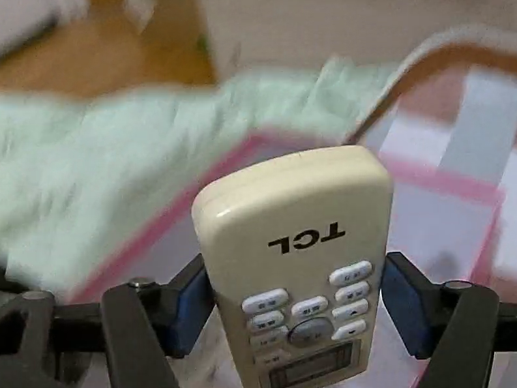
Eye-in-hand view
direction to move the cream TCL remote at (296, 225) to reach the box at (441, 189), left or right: right
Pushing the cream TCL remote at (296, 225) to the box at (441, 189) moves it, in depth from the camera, farther
